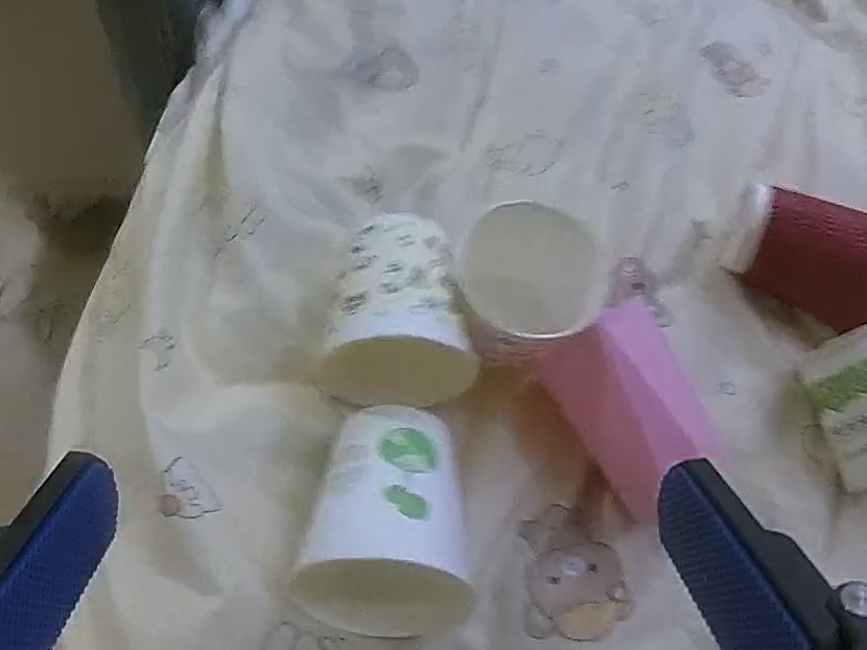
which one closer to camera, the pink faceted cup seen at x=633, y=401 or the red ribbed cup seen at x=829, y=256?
The pink faceted cup.
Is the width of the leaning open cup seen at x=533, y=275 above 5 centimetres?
Yes.
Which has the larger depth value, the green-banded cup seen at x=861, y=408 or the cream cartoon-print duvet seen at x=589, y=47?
The cream cartoon-print duvet.
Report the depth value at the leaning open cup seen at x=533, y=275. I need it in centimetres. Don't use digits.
Twenty-eight centimetres.
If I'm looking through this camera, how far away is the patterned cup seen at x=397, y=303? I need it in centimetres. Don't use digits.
Twenty-seven centimetres.
